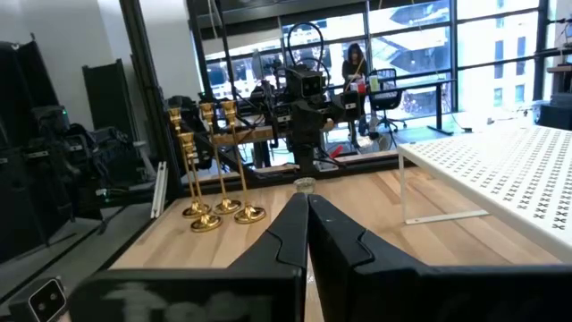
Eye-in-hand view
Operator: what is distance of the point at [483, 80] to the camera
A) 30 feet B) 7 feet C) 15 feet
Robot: C) 15 feet
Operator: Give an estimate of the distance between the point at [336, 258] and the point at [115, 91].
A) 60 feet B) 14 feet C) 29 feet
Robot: B) 14 feet
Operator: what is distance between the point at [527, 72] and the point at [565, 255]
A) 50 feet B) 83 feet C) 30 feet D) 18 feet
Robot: D) 18 feet
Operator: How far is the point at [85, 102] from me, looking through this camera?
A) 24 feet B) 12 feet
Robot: B) 12 feet
